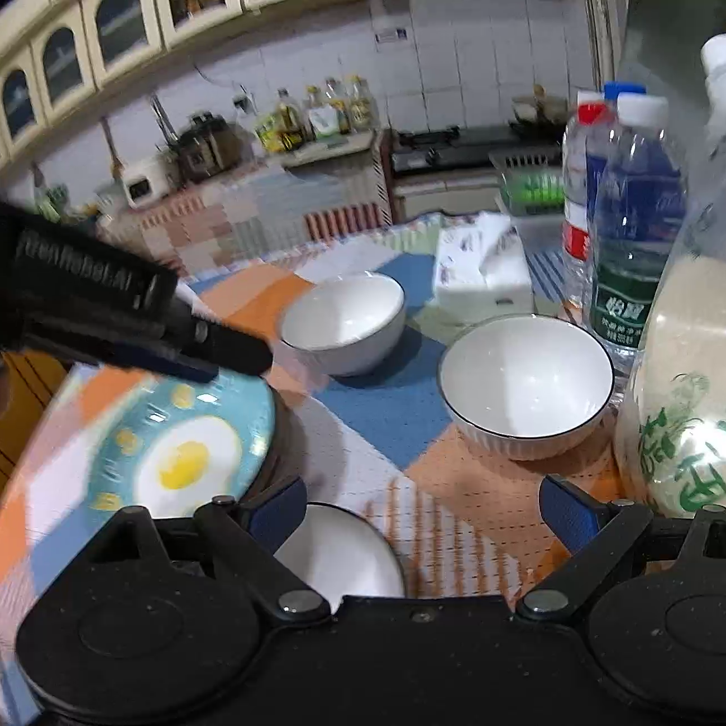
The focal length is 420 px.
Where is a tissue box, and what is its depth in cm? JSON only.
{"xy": [481, 273], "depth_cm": 38.1}
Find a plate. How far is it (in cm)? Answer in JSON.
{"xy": [186, 444], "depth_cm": 32.2}
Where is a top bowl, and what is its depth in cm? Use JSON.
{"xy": [525, 384], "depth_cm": 31.5}
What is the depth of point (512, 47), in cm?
121.0
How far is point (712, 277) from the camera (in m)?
0.141
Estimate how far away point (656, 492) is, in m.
0.147
